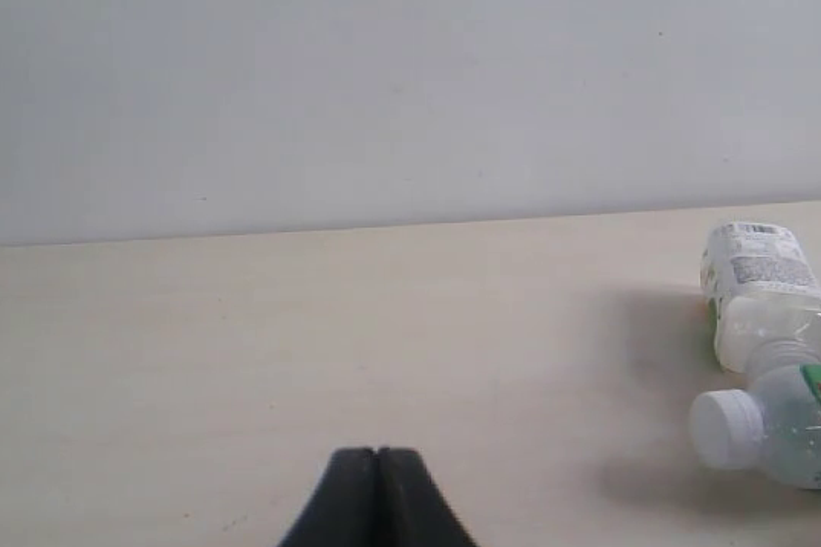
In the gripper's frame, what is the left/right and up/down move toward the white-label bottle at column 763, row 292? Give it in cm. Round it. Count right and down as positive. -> (24, 9)
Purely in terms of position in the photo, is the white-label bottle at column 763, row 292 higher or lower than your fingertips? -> higher
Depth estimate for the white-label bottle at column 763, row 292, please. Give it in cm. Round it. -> 47
